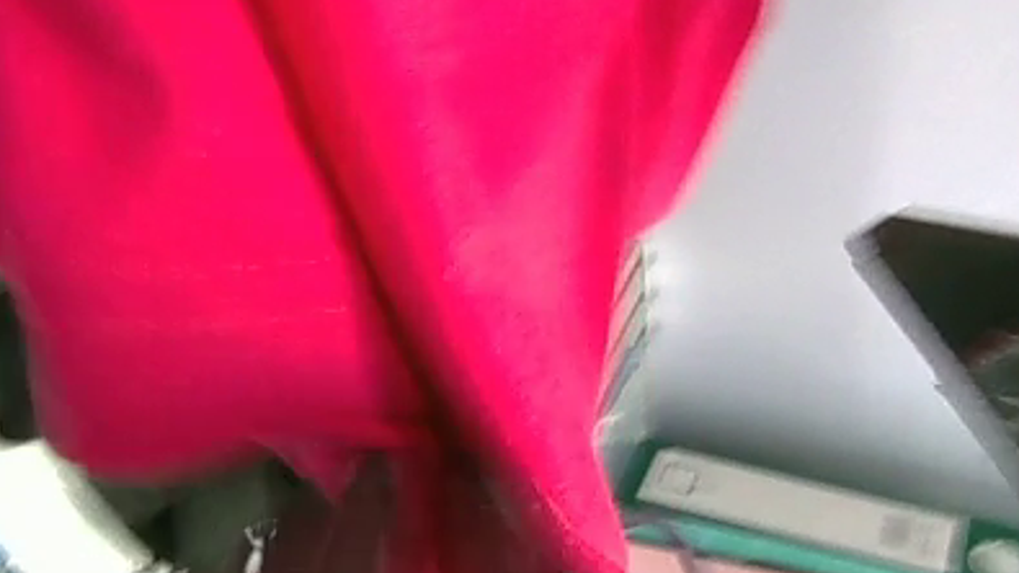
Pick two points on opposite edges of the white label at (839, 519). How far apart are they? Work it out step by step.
Actual size ≈ 19.2 cm
Edges: (648, 473), (959, 549)
Apparent size = √((959 − 648)² + (549 − 473)²) = 320 px
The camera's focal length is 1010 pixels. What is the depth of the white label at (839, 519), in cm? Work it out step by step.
Depth = focal length × actual size / apparent size = 1010 × 19.2 / 320 = 60.6 cm
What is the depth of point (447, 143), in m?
0.141
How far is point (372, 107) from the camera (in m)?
0.135
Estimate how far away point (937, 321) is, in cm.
24.7
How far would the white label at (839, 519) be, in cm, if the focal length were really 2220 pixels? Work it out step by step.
Depth = focal length × actual size / apparent size = 2220 × 19.2 / 320 = 133.2 cm
